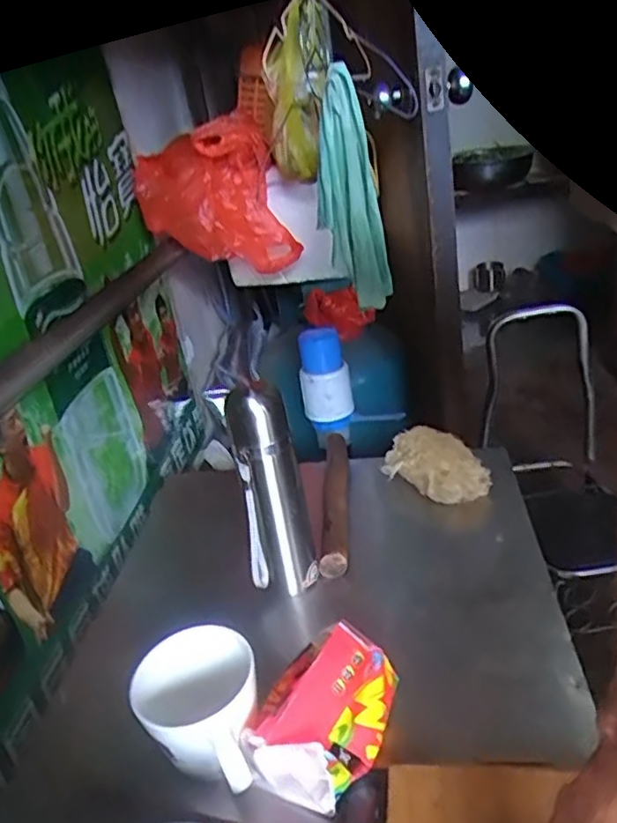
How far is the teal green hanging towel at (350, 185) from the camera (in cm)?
92.5
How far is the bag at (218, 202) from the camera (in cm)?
112.6
